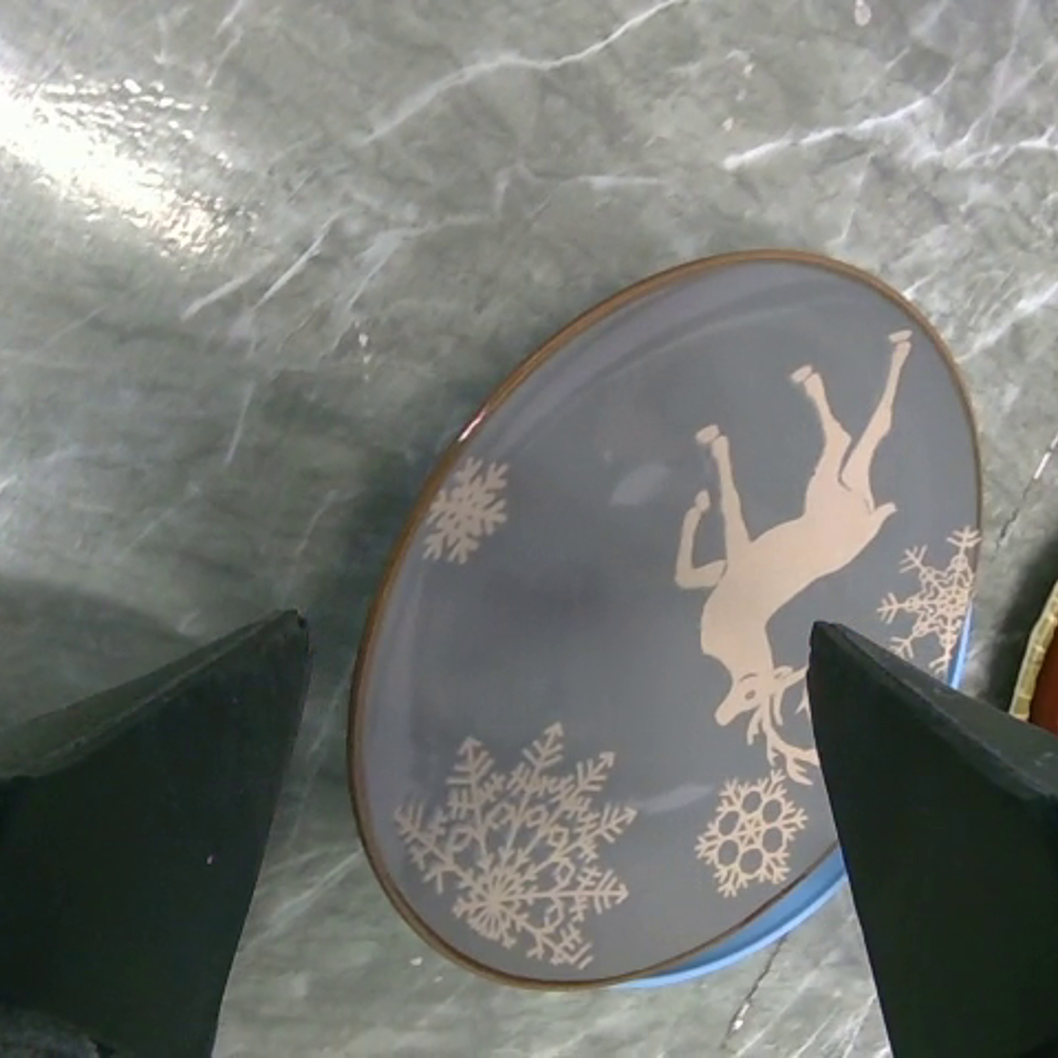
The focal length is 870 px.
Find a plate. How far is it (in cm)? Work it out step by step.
Position in the image: (662, 620)
Opposite edges: (469, 967), (869, 276)
Size in the image = √((869 − 469)² + (967 − 276)²) = 798 px
True size ≈ 20.4 cm
Depth = focal length × true size ÷ size in the image = 870 × 20.4 ÷ 798 = 22.2 cm
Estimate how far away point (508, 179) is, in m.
0.216
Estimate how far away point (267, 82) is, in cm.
18.5
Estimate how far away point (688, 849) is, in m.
0.271
